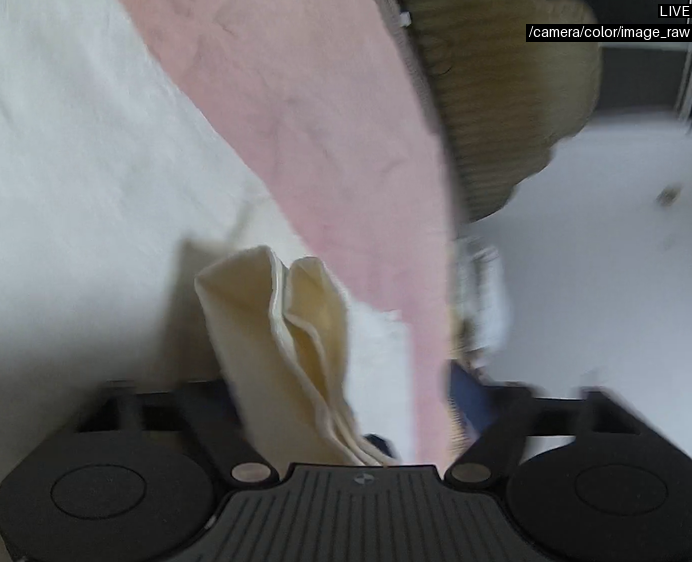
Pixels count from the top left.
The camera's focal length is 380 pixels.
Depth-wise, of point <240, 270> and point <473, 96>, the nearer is point <240, 270>.
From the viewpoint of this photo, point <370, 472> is 0.2 ft away.
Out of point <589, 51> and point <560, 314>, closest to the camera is point <589, 51>.
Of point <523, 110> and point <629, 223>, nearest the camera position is point <523, 110>.
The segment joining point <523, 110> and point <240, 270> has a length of 5.7 ft.
